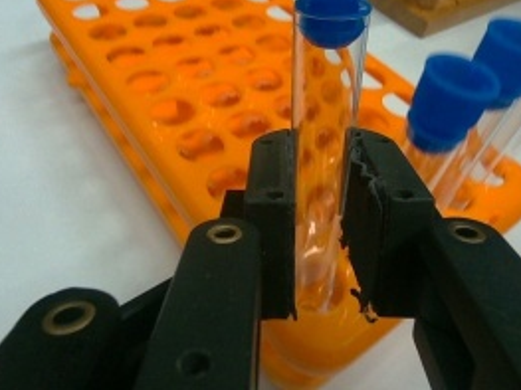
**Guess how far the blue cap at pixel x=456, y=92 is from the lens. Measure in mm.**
88 mm

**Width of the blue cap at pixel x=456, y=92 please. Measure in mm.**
14 mm

